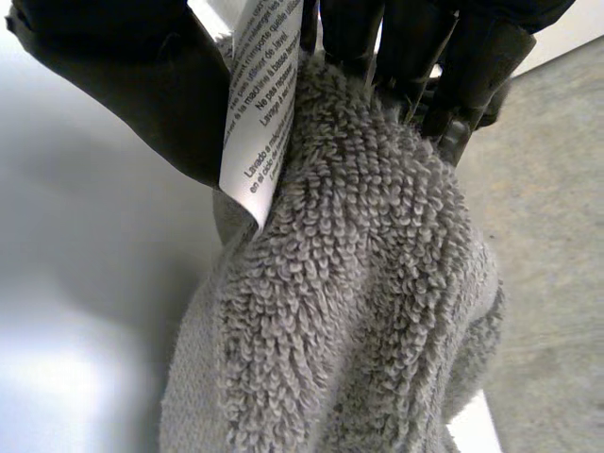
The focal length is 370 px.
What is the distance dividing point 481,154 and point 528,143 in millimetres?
89

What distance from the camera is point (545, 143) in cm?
74.4

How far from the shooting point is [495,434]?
0.583 metres

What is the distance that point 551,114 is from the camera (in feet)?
2.509

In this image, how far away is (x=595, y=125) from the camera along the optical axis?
2.319 feet

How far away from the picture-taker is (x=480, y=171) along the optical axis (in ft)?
2.624

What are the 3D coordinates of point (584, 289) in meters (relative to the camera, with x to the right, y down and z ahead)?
(0.470, 0.108, 0.604)

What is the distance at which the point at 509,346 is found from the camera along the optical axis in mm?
628

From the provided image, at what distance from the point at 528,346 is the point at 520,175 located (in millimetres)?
338

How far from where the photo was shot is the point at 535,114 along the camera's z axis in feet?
2.575

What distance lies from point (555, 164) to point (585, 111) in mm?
127

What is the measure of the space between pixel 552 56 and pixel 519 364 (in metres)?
0.662

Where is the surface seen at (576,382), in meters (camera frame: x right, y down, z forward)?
(0.422, 0.242, 0.559)

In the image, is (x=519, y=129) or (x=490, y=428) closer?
(x=490, y=428)

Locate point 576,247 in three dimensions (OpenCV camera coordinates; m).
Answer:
(0.480, 0.042, 0.637)

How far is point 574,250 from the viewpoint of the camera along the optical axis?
2.088ft

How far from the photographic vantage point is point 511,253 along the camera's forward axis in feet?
2.269

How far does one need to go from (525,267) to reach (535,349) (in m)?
0.144

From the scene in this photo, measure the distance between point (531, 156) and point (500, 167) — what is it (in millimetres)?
60
